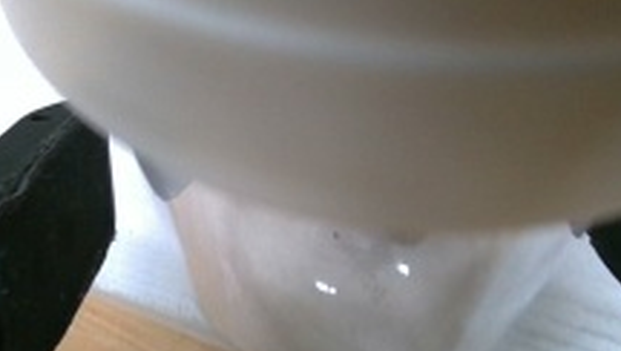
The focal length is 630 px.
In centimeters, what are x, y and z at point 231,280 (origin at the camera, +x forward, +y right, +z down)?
(13.3, -1.7, 2.2)

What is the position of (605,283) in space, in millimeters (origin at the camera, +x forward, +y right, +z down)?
(132, 61, 22)

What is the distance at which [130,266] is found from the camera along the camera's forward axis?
13.7 cm

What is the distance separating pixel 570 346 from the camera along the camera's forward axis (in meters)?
0.13

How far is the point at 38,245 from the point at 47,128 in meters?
0.02

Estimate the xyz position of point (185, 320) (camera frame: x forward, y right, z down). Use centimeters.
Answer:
(13.4, -2.6, 3.0)

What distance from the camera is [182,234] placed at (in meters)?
0.14

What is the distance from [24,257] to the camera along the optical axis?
73 millimetres

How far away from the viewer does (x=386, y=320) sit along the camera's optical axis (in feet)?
0.36

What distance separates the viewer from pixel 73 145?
0.08 metres

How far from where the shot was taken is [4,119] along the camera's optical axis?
6.25 inches

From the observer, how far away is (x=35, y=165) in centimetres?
7.6

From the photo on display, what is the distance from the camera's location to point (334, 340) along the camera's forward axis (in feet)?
0.41
